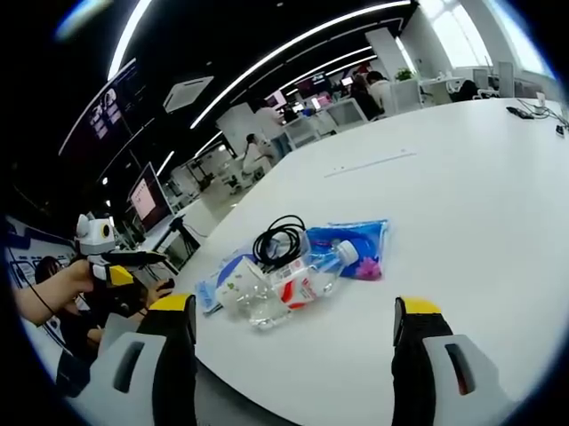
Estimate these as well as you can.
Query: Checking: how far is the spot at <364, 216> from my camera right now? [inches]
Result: Along the camera's viewing axis, the spot at <364, 216> is 13.0 in out.
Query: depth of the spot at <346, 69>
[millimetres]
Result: The spot at <346, 69> has a depth from the camera of 4397 mm.
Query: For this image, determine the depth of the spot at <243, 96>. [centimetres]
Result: The spot at <243, 96> lies at roughly 491.1 cm from the camera.
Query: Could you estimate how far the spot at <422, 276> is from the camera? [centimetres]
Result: In this image, the depth of the spot at <422, 276> is roughly 17.8 cm.
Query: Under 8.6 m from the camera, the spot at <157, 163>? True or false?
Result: true
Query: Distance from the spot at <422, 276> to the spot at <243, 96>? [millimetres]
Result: The direct distance between the spot at <243, 96> and the spot at <422, 276> works out to 6364 mm.
